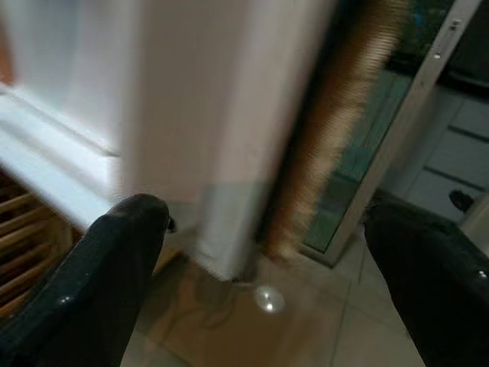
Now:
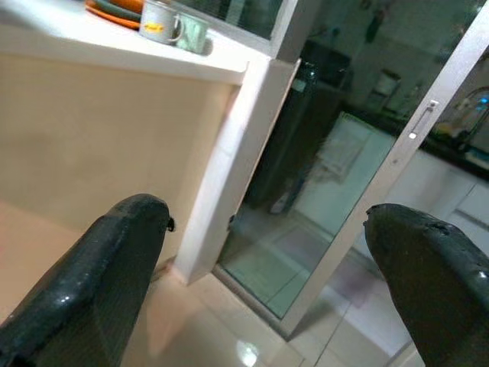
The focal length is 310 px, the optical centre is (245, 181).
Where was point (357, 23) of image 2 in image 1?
out of view
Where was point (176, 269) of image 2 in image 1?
hidden
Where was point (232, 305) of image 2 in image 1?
hidden
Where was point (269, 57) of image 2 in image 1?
out of view
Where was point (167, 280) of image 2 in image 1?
hidden
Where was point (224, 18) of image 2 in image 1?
out of view
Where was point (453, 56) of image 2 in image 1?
out of view
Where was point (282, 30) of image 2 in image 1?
out of view
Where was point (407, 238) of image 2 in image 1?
on the gripper
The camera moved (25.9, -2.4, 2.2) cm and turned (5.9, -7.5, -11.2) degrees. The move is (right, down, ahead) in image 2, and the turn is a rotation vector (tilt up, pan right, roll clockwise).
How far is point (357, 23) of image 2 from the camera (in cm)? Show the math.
In image 1: out of view, so can't triangulate
Estimated depth ≈ 88.6 cm
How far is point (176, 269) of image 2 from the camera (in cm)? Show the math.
In image 1: hidden, so can't triangulate
Estimated depth ≈ 107.8 cm
